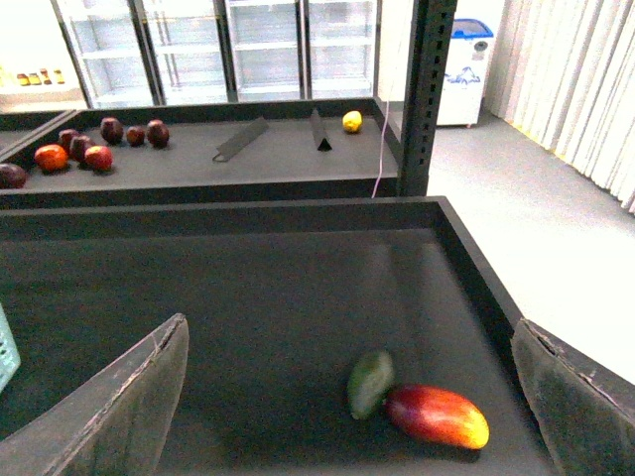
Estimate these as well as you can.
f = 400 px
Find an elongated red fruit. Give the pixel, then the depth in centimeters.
(437, 416), 45.9 centimetres

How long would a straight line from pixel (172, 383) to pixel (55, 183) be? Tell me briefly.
The distance is about 129.7 centimetres.

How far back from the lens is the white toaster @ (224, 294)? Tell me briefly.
I can't see the white toaster here.

